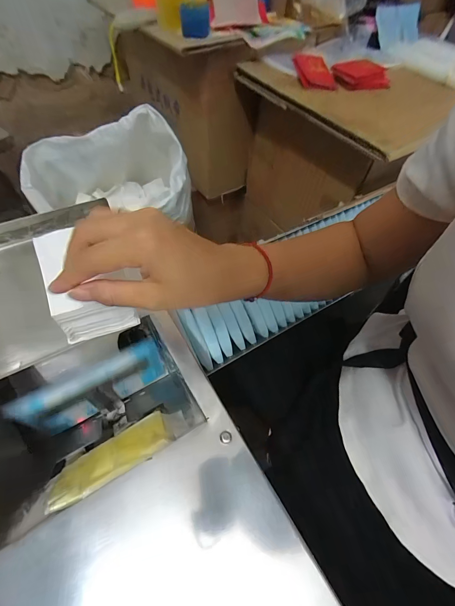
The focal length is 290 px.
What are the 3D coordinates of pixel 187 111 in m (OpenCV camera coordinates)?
(-0.116, -0.553, 0.828)

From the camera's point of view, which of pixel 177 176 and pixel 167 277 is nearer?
pixel 167 277

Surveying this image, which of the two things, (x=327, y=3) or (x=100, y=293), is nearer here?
(x=100, y=293)

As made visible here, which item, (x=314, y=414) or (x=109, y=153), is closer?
(x=314, y=414)

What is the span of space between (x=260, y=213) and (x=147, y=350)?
30.79 inches

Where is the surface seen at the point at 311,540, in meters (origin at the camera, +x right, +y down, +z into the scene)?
(0.105, 0.298, 0.360)

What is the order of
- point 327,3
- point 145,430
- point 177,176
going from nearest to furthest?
point 145,430 → point 177,176 → point 327,3

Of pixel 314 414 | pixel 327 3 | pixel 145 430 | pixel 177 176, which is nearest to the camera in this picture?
pixel 145 430

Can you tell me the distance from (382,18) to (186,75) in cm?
60.0

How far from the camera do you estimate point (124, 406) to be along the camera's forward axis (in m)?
0.393

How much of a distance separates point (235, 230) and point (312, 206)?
472 millimetres

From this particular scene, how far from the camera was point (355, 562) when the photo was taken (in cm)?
33.4

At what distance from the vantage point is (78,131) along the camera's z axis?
1338 millimetres

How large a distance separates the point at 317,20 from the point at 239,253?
86.1 centimetres

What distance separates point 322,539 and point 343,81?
85.6cm

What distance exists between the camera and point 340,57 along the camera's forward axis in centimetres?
78.2

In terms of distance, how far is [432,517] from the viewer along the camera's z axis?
0.875 ft

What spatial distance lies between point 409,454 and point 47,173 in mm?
930

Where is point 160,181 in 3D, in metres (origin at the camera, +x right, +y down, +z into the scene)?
(-0.207, -0.377, 0.893)

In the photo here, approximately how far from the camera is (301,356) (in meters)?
0.517

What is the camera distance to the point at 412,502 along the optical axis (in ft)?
0.904

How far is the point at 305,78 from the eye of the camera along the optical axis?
0.657 metres

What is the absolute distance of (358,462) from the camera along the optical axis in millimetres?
306
